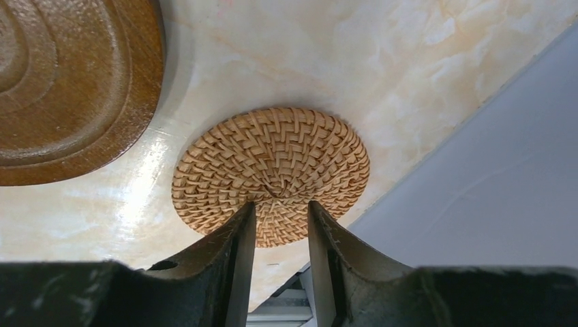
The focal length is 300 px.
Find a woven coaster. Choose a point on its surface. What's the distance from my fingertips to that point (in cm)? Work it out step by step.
Where the fingertips would meet: at (281, 206), depth ~ 14.9 cm
Woven coaster: at (279, 158), depth ~ 13.2 cm
Ahead = object depth - fingertip depth = 13.2 - 14.9 = -1.7 cm
Right of the fingertips ~ 0.0 cm
Down from the fingertips ~ -2.4 cm
Distance = sqrt(ahead**2 + right**2 + down**2) = sqrt((-1.7)**2 + 0.0**2 + (-2.4)**2) = 2.9 cm
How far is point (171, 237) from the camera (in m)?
0.165
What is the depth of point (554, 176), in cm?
16.6
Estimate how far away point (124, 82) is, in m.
0.089
